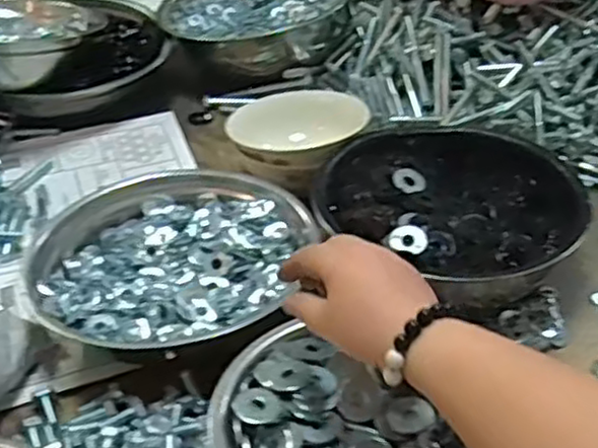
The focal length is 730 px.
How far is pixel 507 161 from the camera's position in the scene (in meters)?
0.720

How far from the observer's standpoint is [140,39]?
95.8 centimetres

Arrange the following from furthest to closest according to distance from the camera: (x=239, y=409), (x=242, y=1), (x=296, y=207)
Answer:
(x=242, y=1), (x=296, y=207), (x=239, y=409)

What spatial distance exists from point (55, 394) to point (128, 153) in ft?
1.122

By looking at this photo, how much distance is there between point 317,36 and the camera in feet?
3.154

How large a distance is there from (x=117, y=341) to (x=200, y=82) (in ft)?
1.676

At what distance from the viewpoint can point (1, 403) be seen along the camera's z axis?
575 mm

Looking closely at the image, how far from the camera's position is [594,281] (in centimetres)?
65.6

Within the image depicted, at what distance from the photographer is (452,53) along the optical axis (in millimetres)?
866

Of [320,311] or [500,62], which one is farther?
[500,62]

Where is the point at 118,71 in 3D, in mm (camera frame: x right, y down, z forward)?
(-199, -171, 880)

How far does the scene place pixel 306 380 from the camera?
19.30 inches

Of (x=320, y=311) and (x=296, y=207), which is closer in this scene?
(x=320, y=311)

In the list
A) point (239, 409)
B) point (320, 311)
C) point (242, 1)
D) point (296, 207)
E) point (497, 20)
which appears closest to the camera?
point (320, 311)

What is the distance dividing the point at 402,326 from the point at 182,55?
2.261 ft

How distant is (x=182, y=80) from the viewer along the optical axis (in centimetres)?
99.1

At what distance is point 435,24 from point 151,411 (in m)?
0.578

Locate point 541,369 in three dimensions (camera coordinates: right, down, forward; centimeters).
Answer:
(11.1, 6.7, 32.2)

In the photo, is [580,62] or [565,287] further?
[580,62]

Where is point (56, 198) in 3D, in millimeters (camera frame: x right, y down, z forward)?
(-238, -24, 782)

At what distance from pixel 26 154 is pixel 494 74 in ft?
1.726

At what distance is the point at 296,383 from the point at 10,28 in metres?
0.654

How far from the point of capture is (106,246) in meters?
0.670
